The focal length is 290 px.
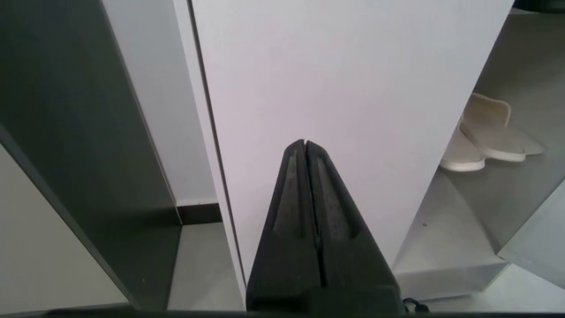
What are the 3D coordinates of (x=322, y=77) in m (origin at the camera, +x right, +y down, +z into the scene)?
(0.034, -0.070, 0.233)

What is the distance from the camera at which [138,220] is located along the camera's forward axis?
476 millimetres

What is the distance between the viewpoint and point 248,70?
8.81 inches

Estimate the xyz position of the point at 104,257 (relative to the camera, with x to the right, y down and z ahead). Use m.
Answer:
(-0.230, 0.123, 0.375)

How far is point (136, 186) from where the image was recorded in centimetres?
48.2

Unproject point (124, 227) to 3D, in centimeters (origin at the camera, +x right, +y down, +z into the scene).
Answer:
(-23.4, 9.6, 43.1)

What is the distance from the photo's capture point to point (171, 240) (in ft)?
2.058

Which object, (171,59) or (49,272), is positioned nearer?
(49,272)

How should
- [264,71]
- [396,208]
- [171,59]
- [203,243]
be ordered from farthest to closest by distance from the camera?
[203,243], [171,59], [396,208], [264,71]

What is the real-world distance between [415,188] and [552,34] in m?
0.304

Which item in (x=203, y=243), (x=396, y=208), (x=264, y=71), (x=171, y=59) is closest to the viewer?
(x=264, y=71)

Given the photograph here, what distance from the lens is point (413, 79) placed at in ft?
0.793

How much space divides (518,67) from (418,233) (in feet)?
1.033

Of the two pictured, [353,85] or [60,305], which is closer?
[353,85]

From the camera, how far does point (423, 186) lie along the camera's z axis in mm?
329

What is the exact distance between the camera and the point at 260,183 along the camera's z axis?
30.4 cm

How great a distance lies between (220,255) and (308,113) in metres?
0.497

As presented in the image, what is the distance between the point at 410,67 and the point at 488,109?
0.307 meters

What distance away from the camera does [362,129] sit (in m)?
0.270

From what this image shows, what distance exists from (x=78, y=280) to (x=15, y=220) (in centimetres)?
13.2

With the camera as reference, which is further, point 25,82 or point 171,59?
point 171,59

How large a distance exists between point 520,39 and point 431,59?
33.7cm

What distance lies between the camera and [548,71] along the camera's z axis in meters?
0.396
